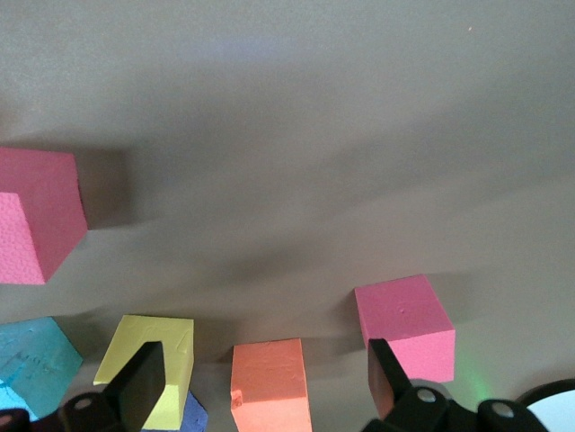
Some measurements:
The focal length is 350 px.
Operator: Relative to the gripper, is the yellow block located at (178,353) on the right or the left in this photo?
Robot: left
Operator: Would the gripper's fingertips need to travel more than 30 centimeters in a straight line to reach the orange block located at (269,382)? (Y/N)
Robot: N
